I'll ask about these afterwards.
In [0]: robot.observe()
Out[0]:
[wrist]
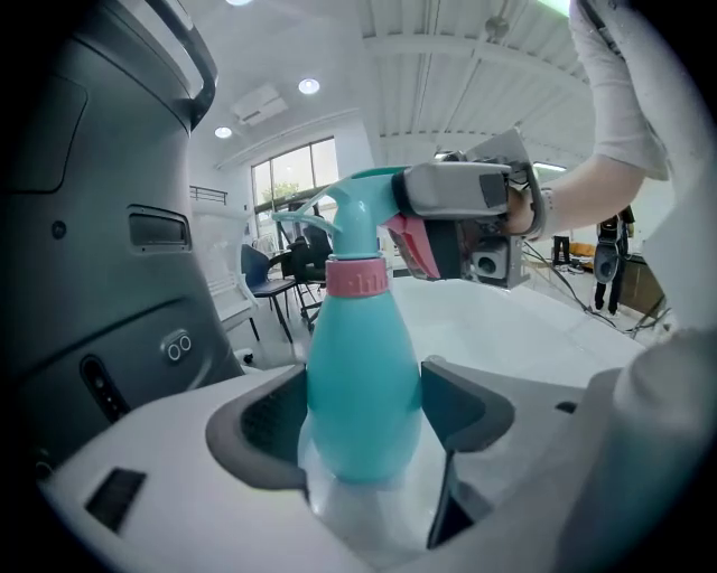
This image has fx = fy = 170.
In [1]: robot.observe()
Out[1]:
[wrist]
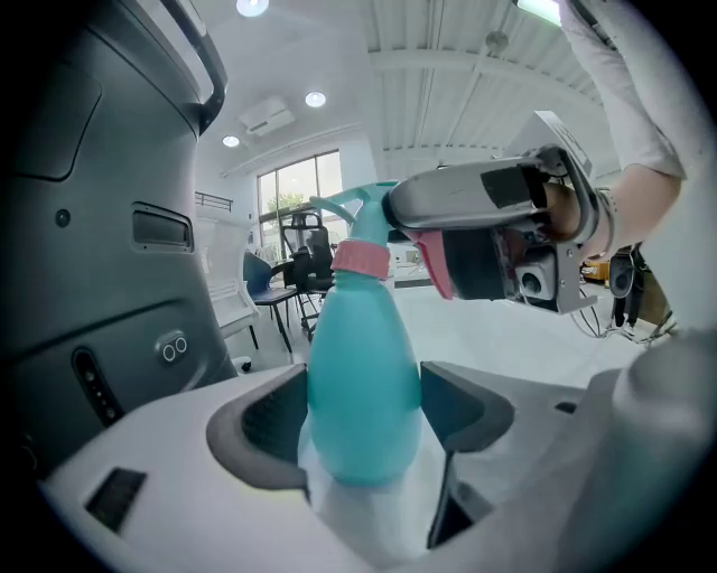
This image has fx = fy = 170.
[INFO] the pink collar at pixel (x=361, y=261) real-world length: 3 centimetres
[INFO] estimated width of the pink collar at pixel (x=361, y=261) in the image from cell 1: 2 centimetres
